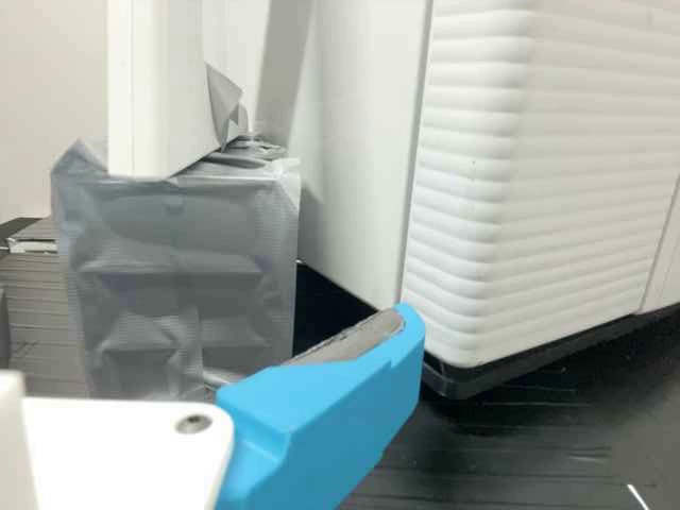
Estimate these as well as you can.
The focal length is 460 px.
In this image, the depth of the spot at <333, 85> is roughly 0.228 m.
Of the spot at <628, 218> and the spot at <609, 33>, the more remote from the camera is the spot at <628, 218>.
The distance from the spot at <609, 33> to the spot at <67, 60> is 0.608 m.
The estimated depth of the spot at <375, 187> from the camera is 0.210 m.
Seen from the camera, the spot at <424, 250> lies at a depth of 0.188 m.
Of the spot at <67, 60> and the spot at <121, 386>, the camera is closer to the spot at <121, 386>.
